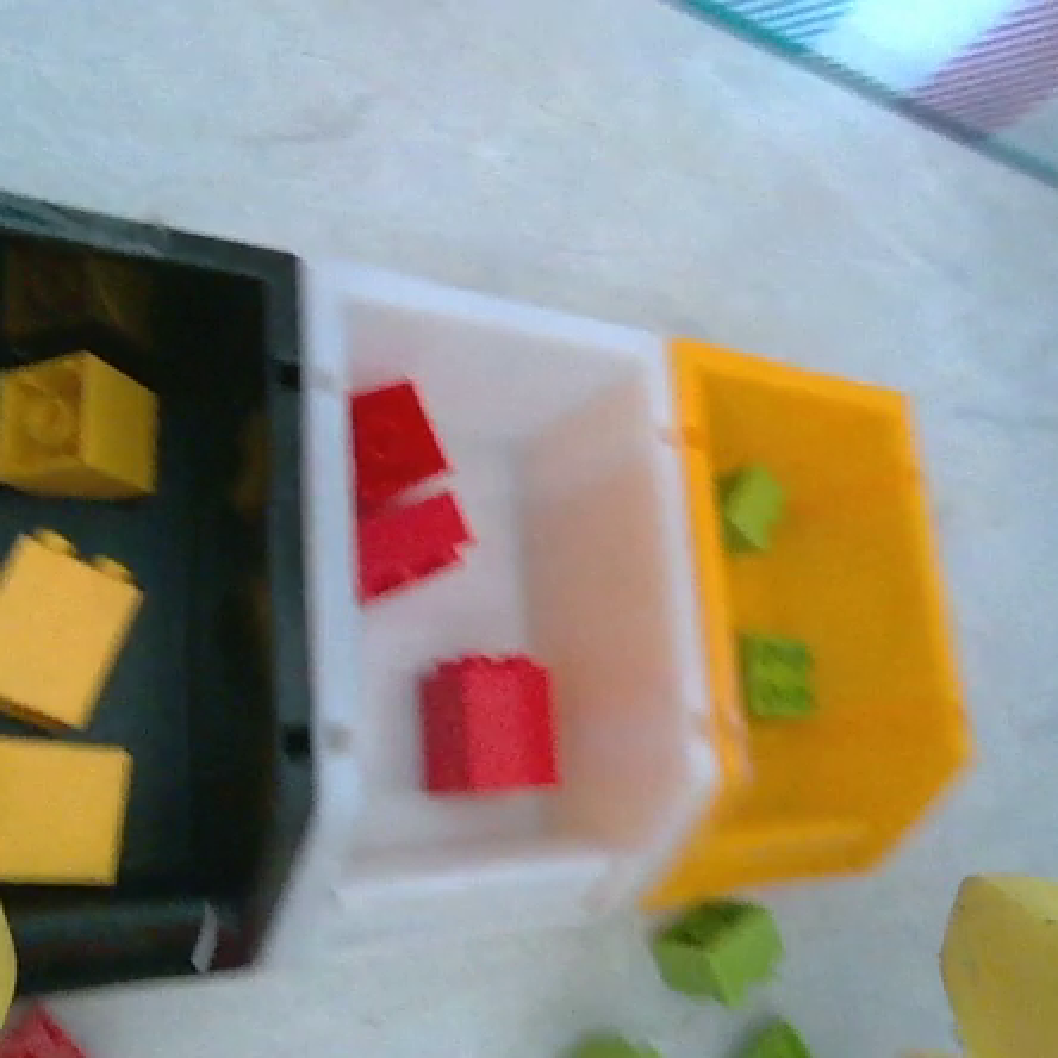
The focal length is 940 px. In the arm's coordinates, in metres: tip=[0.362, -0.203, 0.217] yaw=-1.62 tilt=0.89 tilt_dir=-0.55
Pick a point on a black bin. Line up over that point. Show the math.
Black bin: pixel (279, 718)
Spot straight below the gripper: (134, 890)
Error right in the image: about 0.019 m
Error up in the image: about 0.038 m
Image right, in the arm's axes = (cos(yaw), sin(yaw)) = (cos(-1.62), sin(-1.62)) = (-0.049, -0.999)
Image up, in the arm's axes = (-sin(yaw), cos(yaw)) = (0.999, -0.049)
Move = error right * image right + error up * image up = 0.019 * (-0.049, -0.999) + 0.038 * (0.999, -0.049) = (0.037, -0.021) m
Target = tip + move = (0.362, -0.203) + (0.037, -0.021) = (0.399, -0.224) m
Distance to move = sqrt(0.037^2 + (-0.021)^2) = 0.043 m
Lined up already (within 0.02 m)? 0.043 >= 0.02, so no
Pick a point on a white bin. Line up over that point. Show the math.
White bin: pixel (506, 870)
Spot straight below the gripper: (134, 890)
Error right in the image: about 0.100 m
Error up in the image: about 0.004 m
Image right, in the arm's axes = (cos(yaw), sin(yaw)) = (cos(-1.62), sin(-1.62)) = (-0.049, -0.999)
Image up, in the arm's axes = (-sin(yaw), cos(yaw)) = (0.999, -0.049)
Move = error right * image right + error up * image up = 0.100 * (-0.049, -0.999) + 0.004 * (0.999, -0.049) = (-0.001, -0.100) m
Target = tip + move = (0.362, -0.203) + (-0.001, -0.100) = (0.361, -0.303) m
Distance to move = sqrt((-0.001)^2 + (-0.100)^2) = 0.100 m
Lined up already (within 0.02 m)? 0.100 >= 0.02, so no
